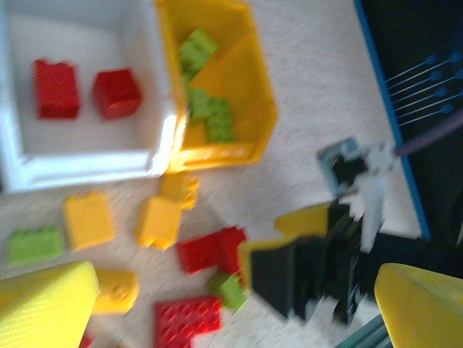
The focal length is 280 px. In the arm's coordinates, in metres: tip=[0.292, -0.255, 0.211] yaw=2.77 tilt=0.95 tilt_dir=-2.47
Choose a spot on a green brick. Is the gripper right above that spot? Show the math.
Green brick: at (30, 246)
Going straight down, the gripper lands at: (108, 266)
Gap right in the image ~ -0.061 m
Gap up in the image ~ 0.014 m
Image right, in the arm's axes = (cos(yaw), sin(yaw)) = (cos(2.77), sin(2.77)) = (-0.932, 0.363)
Image up, in the arm's axes = (-sin(yaw), cos(yaw)) = (-0.363, -0.932)
Move = gap right * image right + gap up * image up = -0.061 * (-0.932, 0.363) + 0.014 * (-0.363, -0.932) = (0.052, -0.035) m
Goal = tip + move = (0.292, -0.255) + (0.052, -0.035) = (0.344, -0.290) m
Length of the move = sqrt(0.052**2 + (-0.035)**2) = 0.063 m
Lined up (within 0.02 m)? 0.063 >= 0.02, so no
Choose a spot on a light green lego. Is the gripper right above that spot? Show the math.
Light green lego: at (224, 286)
Going straight down, the gripper lands at: (108, 266)
Gap right in the image ~ 0.105 m
Gap up in the image ~ -0.018 m
Image right, in the arm's axes = (cos(yaw), sin(yaw)) = (cos(2.77), sin(2.77)) = (-0.932, 0.363)
Image up, in the arm's axes = (-sin(yaw), cos(yaw)) = (-0.363, -0.932)
Move = gap right * image right + gap up * image up = 0.105 * (-0.932, 0.363) + (-0.018) * (-0.363, -0.932) = (-0.091, 0.055) m
Goal = tip + move = (0.292, -0.255) + (-0.091, 0.055) = (0.201, -0.200) m
Length of the move = sqrt((-0.091)**2 + 0.055**2) = 0.106 m
Lined up (within 0.02 m)? 0.106 >= 0.02, so no
